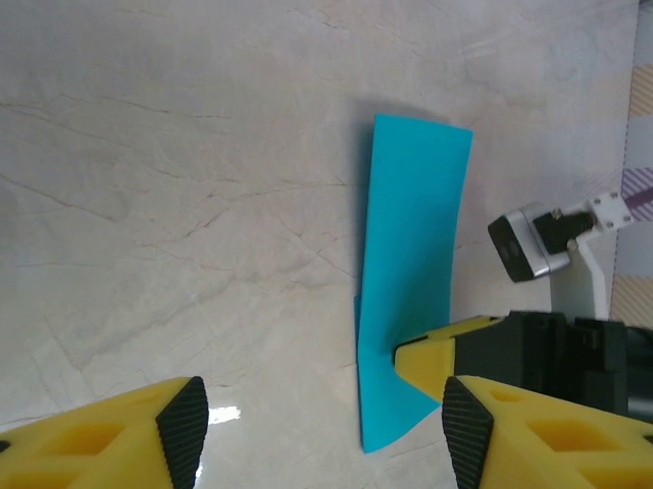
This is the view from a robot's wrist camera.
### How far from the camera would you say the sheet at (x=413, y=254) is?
~0.253 m.

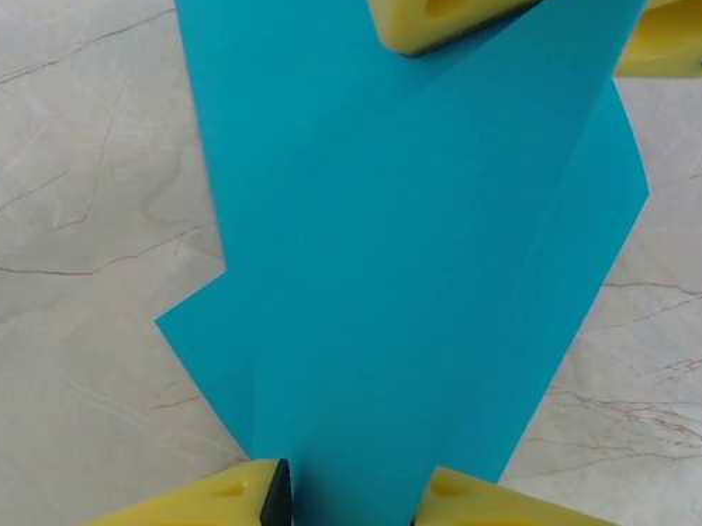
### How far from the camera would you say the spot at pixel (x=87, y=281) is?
~0.115 m.

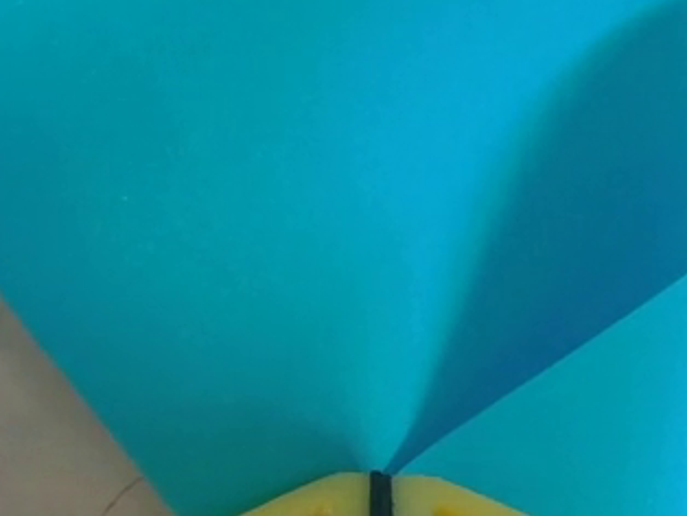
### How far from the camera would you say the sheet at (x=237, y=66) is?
~0.082 m.

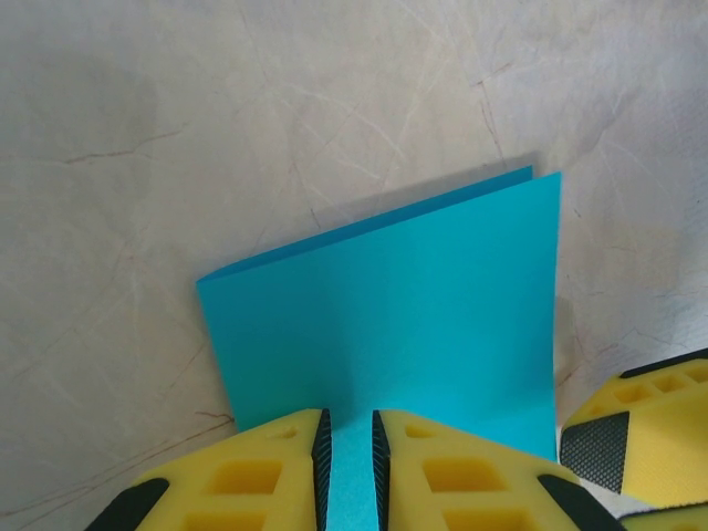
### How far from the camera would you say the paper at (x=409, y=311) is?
~0.100 m.

